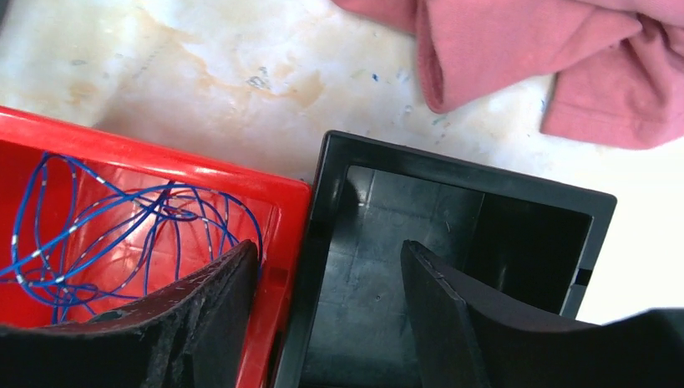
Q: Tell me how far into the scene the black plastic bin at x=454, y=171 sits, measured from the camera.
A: 5.0 in.
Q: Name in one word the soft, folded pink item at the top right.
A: cloth
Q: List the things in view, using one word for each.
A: bins, wire, cloth, tabletop, gripper
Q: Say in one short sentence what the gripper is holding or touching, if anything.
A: The gripper appears to have a blue wire at the tip of its left finger.
